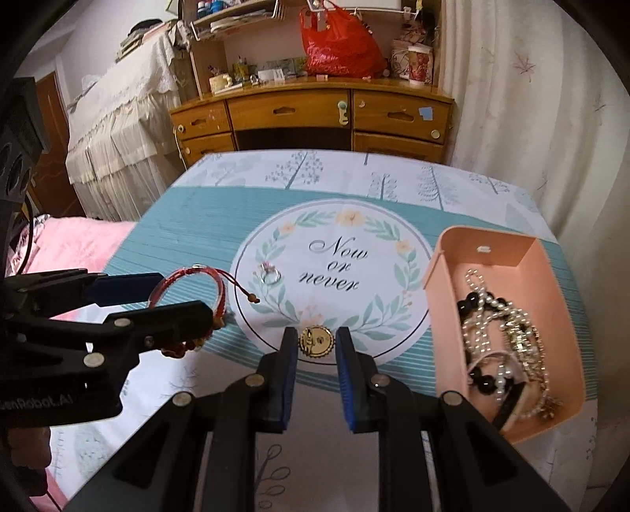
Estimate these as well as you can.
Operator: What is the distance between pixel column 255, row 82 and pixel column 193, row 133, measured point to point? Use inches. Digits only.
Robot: 14.2
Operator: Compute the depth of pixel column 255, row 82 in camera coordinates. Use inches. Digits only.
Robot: 31.3
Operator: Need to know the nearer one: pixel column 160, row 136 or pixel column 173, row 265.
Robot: pixel column 173, row 265
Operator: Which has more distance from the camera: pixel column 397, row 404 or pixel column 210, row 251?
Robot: pixel column 210, row 251
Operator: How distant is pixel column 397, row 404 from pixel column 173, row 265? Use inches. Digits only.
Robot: 10.5
